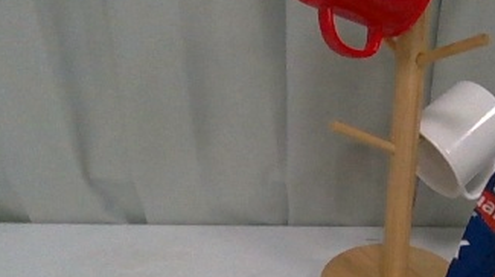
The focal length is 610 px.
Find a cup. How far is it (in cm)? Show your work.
Position in the image: (466, 128)
Endpoints: (435, 189), (485, 90)
Span in the image = √((485 - 435)² + (189 - 90)²) = 111 px
Actual span ≈ 9.2 cm
Depth = focal length × actual span / span in the image = 610 × 9.2 / 111 = 50.6 cm
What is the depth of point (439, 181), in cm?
51.2
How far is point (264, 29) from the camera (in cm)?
49.9
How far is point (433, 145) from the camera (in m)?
0.459
